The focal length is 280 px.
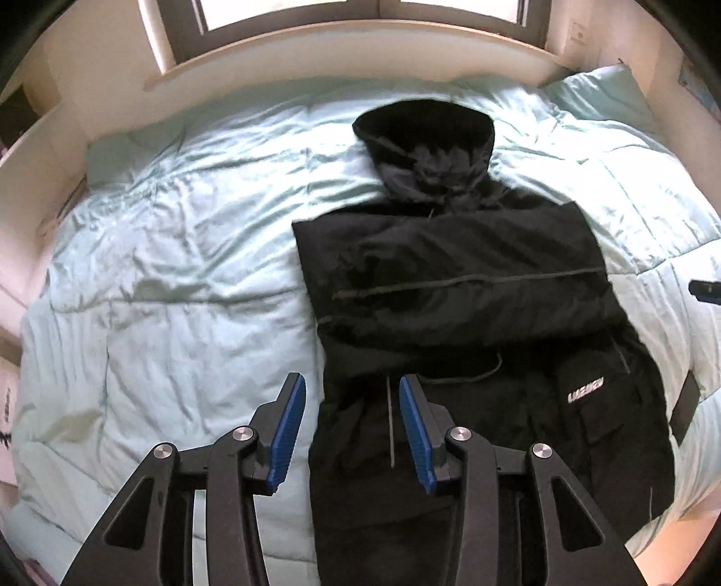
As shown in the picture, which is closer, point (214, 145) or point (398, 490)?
point (398, 490)

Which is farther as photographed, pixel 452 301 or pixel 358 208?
pixel 358 208

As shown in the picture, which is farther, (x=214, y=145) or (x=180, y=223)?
(x=214, y=145)

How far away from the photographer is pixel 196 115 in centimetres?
52.9

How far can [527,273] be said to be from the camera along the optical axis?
29.7cm

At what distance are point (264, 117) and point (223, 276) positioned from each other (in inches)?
17.09

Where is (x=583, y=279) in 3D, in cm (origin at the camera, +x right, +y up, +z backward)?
(32.7, 4.0, -30.2)

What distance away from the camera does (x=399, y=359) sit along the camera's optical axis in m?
0.264

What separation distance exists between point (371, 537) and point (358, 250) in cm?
29.3

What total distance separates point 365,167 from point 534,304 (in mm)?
328

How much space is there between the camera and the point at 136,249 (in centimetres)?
37.8

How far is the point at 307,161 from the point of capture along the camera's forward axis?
0.432 m

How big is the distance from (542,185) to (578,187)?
0.111m

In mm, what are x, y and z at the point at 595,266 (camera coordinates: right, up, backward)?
(362, 61, -304)

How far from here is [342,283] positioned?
30.0 centimetres

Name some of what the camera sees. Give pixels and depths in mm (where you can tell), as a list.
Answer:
- curved cream sill (351, 27)
- white logo (585, 391): 230 mm
- pillow (599, 94)
- black hooded jacket (455, 288): 283 mm
- pale green quilted bed (180, 280): 335 mm

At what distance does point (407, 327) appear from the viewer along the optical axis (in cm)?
27.8

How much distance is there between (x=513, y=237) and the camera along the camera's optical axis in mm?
322
